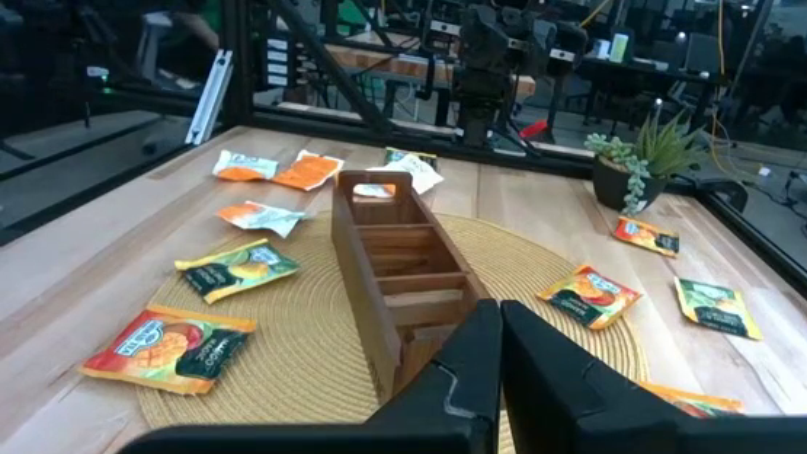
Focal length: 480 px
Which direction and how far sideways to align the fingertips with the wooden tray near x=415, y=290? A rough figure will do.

left: 4 cm

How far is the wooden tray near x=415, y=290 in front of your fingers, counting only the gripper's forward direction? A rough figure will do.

about 20 cm

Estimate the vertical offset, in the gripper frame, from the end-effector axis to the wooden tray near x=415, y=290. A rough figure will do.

down: 9 cm

